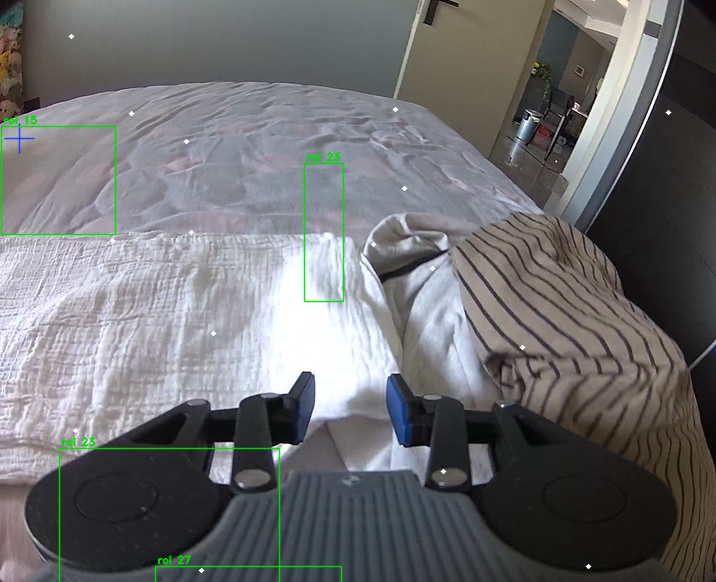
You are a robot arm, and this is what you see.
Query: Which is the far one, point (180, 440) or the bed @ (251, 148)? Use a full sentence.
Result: Measured from the camera, the farther of point (180, 440) and the bed @ (251, 148) is the bed @ (251, 148).
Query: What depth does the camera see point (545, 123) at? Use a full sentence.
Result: Point (545, 123) appears at a camera distance of 118.4 inches.
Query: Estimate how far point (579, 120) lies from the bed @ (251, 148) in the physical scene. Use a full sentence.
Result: Taking depth into account, the bed @ (251, 148) and point (579, 120) are 154.0 inches apart.
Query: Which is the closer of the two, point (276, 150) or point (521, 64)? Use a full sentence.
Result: Between point (521, 64) and point (276, 150), the nearer to the camera turns out to be point (276, 150).
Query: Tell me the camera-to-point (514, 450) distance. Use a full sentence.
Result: Seen from the camera, point (514, 450) lies at a depth of 2.5 inches.
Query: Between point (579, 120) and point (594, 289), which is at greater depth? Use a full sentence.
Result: Between point (579, 120) and point (594, 289), the greater distance from the camera belongs to point (579, 120).
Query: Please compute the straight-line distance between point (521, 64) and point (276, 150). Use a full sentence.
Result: distance from point (521, 64) to point (276, 150) is roughly 75.0 inches
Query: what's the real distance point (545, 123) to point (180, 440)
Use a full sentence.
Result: The 3D distance between point (545, 123) and point (180, 440) comes to 167.9 inches.
